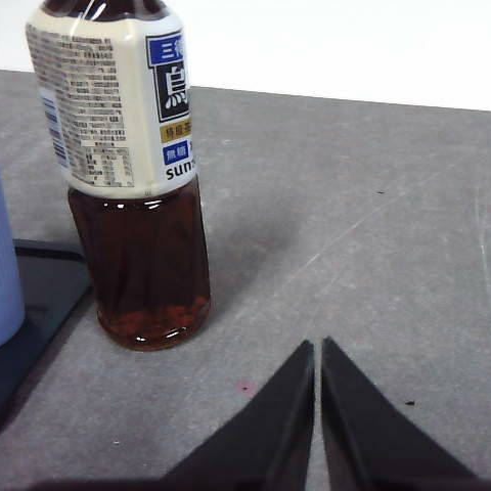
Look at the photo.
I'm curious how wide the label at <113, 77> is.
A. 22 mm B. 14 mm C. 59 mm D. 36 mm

C

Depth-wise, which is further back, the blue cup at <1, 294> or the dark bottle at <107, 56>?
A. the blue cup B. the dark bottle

A

